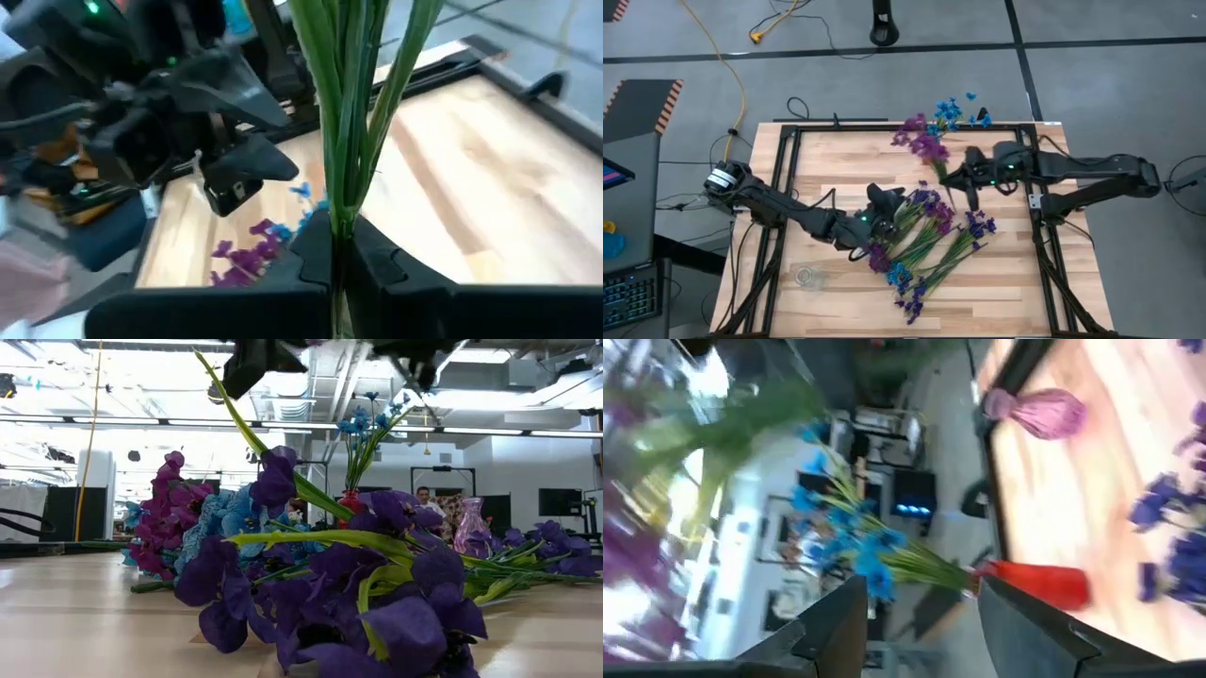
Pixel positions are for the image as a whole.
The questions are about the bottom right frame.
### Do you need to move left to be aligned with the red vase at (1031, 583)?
no

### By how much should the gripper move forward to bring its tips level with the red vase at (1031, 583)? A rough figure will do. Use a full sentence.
Along the tool axis, the red vase at (1031, 583) sits beyond the tool tip by 0.23 m.

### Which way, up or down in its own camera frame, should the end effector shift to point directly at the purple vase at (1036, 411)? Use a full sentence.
To be aimed dead at the purple vase at (1036, 411), I should move in my camera view up.

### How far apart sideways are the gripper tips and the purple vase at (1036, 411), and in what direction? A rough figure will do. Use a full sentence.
Seen from the wrist camera, the purple vase at (1036, 411) is offset from the fingertips by 0.16 m to the right.

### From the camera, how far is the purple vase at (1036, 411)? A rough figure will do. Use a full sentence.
The purple vase at (1036, 411) appears at a camera distance of 0.40 m.

